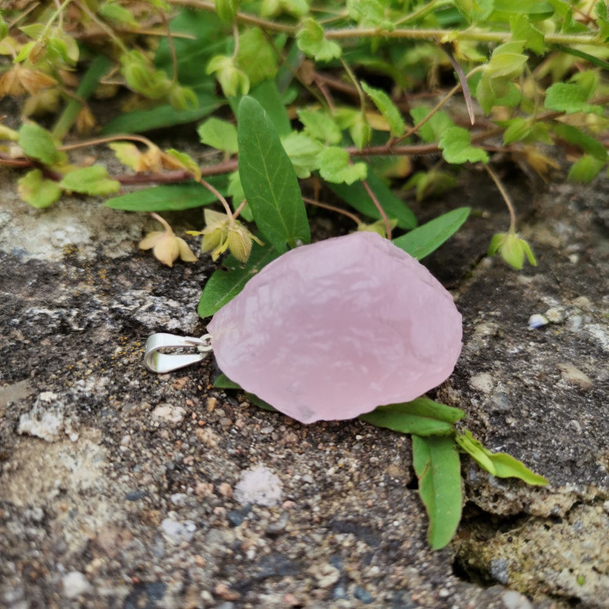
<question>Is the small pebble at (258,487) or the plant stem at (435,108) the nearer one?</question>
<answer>the small pebble</answer>
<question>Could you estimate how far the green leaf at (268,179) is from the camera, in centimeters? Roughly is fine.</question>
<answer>15 cm</answer>
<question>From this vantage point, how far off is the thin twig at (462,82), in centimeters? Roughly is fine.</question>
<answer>15 cm</answer>
